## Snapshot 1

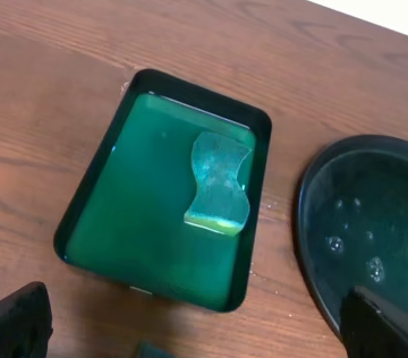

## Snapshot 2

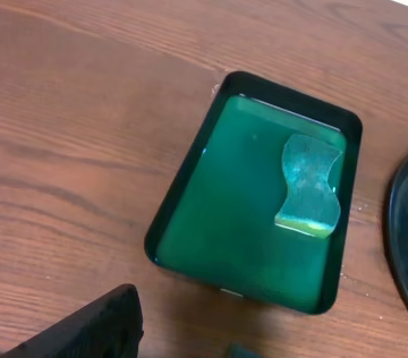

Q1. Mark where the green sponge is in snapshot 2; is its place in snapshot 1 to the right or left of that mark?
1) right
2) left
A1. 2)

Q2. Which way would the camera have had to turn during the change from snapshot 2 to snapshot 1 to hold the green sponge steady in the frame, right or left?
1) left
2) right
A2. 1)

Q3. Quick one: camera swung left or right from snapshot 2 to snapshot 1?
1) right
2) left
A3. 1)

